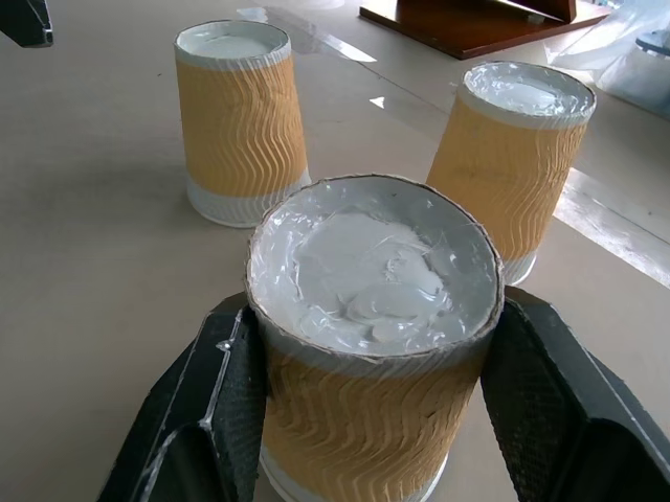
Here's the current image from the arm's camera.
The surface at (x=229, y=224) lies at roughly 22.0 centimeters from the camera.
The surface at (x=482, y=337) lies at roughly 7.6 centimeters from the camera.
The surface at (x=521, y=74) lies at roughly 17.0 centimeters from the camera.
